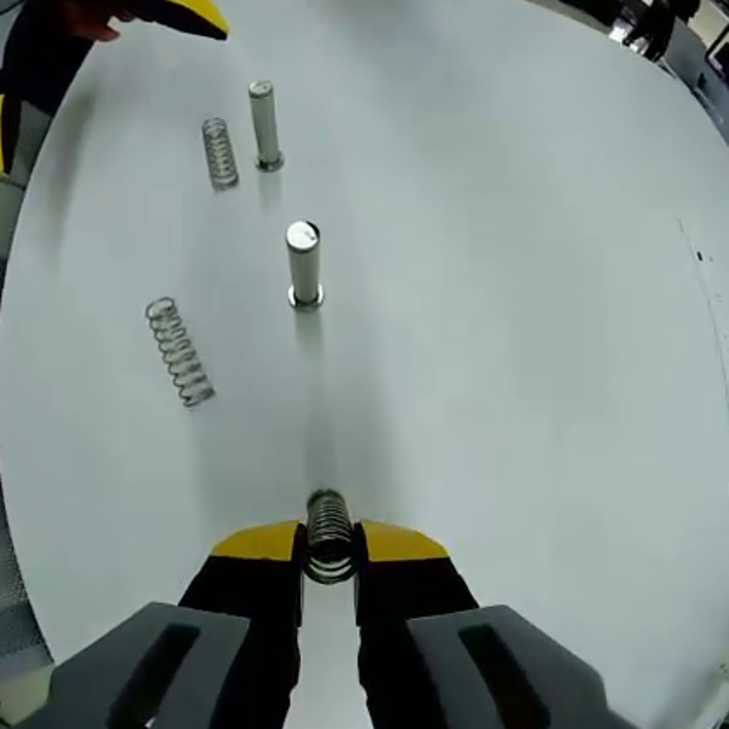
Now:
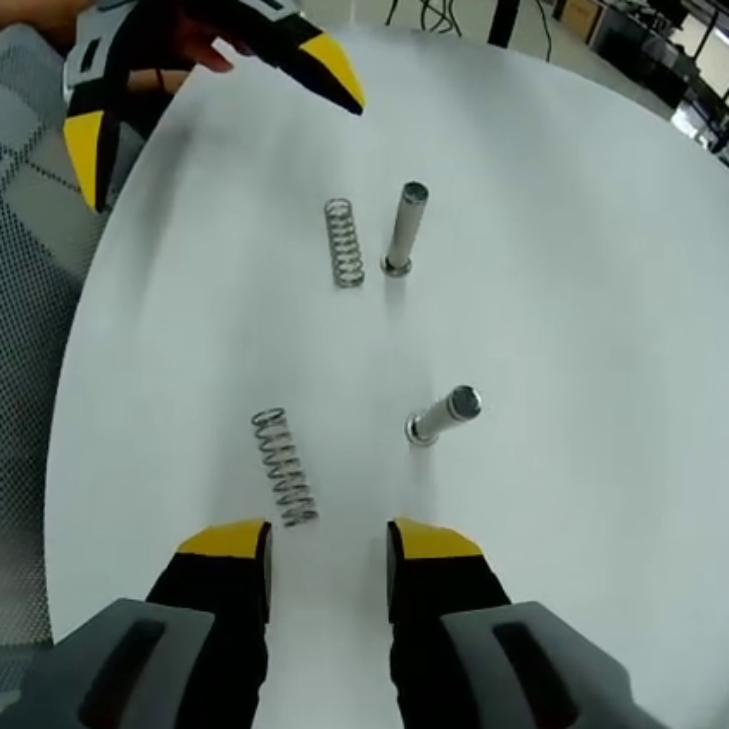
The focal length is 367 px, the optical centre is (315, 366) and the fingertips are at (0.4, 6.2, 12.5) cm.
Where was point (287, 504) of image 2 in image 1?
[185, 385]
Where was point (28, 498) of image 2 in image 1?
out of view
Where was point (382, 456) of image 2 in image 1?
[271, 331]
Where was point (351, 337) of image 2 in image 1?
[230, 230]
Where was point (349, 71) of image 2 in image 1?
[213, 7]
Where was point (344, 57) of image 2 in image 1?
out of view
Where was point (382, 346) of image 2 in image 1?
[260, 232]
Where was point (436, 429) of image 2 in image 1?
[311, 284]
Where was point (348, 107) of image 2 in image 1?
[213, 36]
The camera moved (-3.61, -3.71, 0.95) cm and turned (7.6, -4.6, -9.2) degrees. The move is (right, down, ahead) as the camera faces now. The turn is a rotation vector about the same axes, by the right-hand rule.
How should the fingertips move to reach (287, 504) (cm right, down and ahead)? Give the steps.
Same point in image 1: (185, 385)
Lens distortion: too large to triangulate
Estimated depth ≈ 15.2 cm
Right of the camera ≈ -1.3 cm
Down from the camera ≈ 6.0 cm
Offset = (right, down, depth) − fingertips = (-1.3, 6.0, 15.2) − (0.4, 6.2, 12.5) = (-1.7, -0.2, 2.7) cm
Would the fingertips close on that exact spot? no
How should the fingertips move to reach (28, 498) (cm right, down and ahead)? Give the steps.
Same point in image 1: out of view, so can't triangulate
Estimated depth ≈ 17.5 cm
Right of the camera ≈ -19.0 cm
Down from the camera ≈ 8.7 cm
Offset = (right, down, depth) − fingertips = (-19.0, 8.7, 17.5) − (0.4, 6.2, 12.5) = (-19.4, 2.5, 5.0) cm
Would the fingertips close on that exact spot? no
